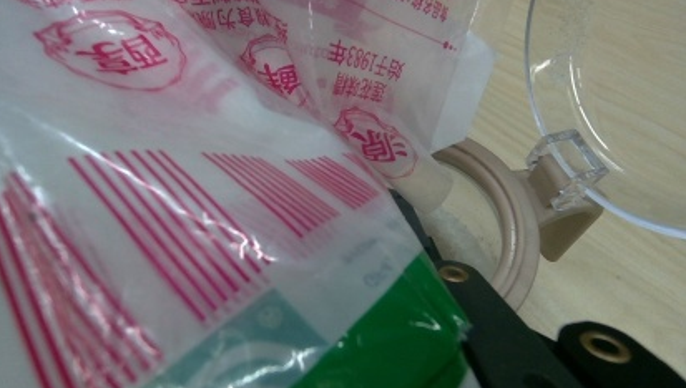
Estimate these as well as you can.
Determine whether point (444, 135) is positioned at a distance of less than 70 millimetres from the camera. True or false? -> false
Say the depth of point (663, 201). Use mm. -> About 198 millimetres.
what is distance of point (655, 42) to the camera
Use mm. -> It's 254 millimetres away.
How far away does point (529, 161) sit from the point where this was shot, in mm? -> 115 millimetres.
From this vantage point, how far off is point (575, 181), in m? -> About 0.098 metres from the camera.
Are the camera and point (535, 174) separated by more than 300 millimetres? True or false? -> false
